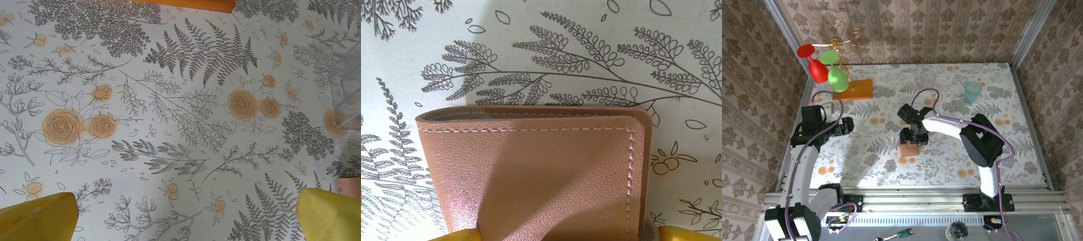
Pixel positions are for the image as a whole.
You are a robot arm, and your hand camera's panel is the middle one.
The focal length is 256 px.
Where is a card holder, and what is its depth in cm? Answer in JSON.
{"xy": [551, 194], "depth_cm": 8.1}
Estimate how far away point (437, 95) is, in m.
0.10
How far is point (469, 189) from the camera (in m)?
0.09
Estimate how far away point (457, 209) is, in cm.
9.1
